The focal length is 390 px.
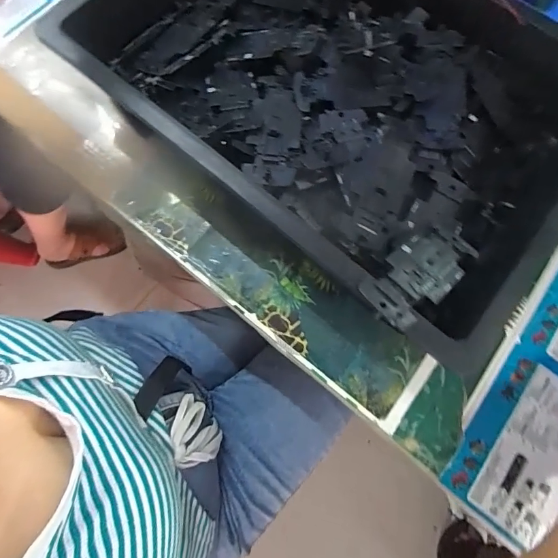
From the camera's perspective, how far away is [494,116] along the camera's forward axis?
0.376m

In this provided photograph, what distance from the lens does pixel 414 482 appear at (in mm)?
1138

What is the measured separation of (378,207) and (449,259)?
0.237ft

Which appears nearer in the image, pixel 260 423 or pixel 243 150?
pixel 243 150

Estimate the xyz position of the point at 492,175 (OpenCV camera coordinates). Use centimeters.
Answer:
(20.6, -10.2, 36.4)

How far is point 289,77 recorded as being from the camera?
351 millimetres

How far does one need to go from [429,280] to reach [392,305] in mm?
45

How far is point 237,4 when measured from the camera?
0.380 metres

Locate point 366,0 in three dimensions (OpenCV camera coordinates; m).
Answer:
(0.101, -0.322, 0.410)

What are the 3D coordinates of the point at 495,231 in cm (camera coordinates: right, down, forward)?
(19.9, -4.6, 35.2)

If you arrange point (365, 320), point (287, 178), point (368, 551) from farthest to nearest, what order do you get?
1. point (368, 551)
2. point (365, 320)
3. point (287, 178)

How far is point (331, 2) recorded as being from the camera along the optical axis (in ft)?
1.295

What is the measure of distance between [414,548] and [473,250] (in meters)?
0.939

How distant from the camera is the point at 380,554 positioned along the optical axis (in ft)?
3.224

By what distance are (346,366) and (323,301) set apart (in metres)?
0.062

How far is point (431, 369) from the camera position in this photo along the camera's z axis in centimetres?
36.1

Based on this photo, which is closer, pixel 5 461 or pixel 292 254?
pixel 5 461

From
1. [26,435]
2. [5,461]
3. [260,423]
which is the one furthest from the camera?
[260,423]

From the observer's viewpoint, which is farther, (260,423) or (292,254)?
(260,423)

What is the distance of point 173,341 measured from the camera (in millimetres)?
540

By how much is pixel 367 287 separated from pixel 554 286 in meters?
0.232

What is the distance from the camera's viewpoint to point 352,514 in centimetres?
109.3

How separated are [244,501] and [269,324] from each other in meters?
0.248
